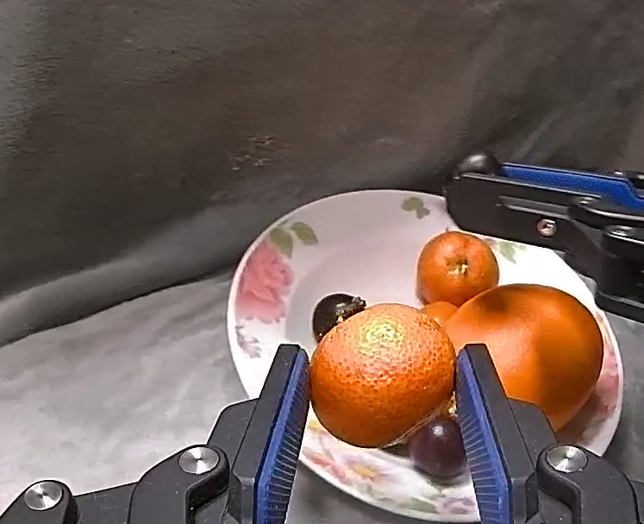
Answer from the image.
1. whats closer to the camera the floral plate @ [269, 267] or the orange mandarin @ [383, 372]
Reply in plain English.
Of the two, the floral plate @ [269, 267] and the orange mandarin @ [383, 372], the one nearest the camera is the orange mandarin.
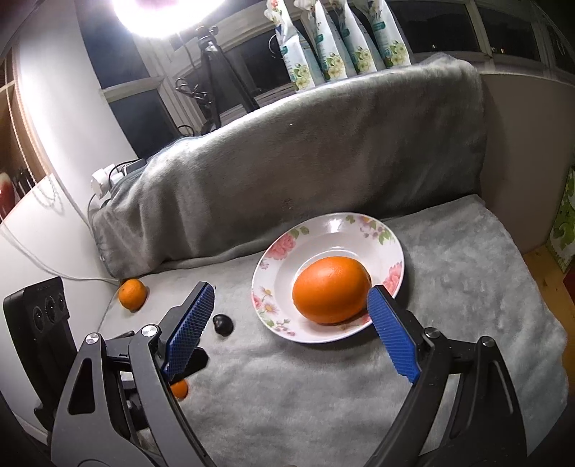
2. whats closer to the camera the surface at [271, 216] or the small orange fruit @ [179, 389]
Reply in plain English.
Of the two, the surface at [271, 216] and the small orange fruit @ [179, 389], the one nearest the camera is the small orange fruit @ [179, 389].
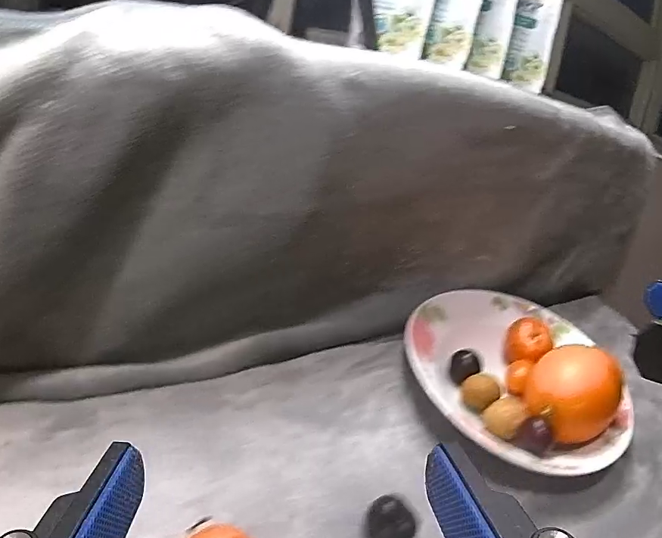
3. whats closer to the camera the surface at [457, 237] or the surface at [389, 185]
Reply in plain English.
Of the two, the surface at [457, 237] and the surface at [389, 185], the one nearest the camera is the surface at [389, 185].
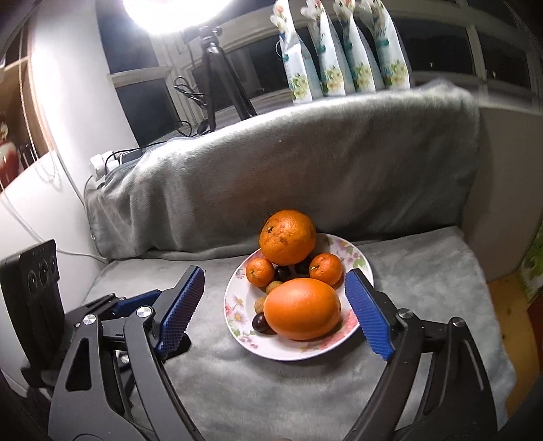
4. whats closer to the camera the mandarins @ [325, 268] or the smooth large orange @ [301, 309]
Reply in plain English.
Of the two, the mandarins @ [325, 268] and the smooth large orange @ [301, 309], the one nearest the camera is the smooth large orange.
